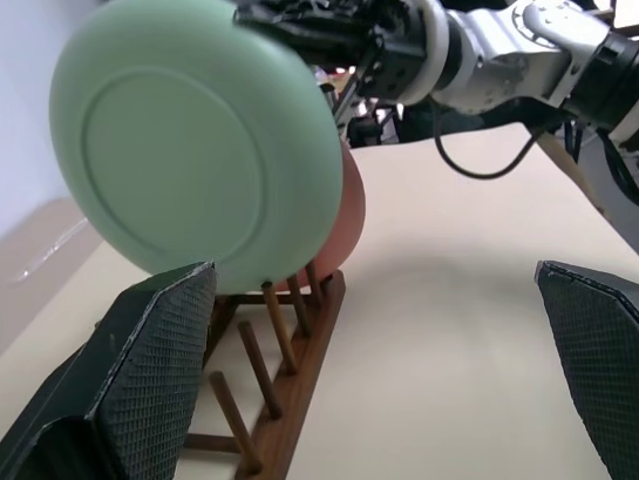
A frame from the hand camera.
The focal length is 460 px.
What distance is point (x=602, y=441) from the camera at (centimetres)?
I'd say 7.7 centimetres.
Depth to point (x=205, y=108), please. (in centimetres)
23.7 centimetres from the camera.
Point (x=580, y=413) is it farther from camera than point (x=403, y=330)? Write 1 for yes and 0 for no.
0
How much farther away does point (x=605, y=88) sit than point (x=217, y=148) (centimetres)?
My estimate is 5.1 centimetres.
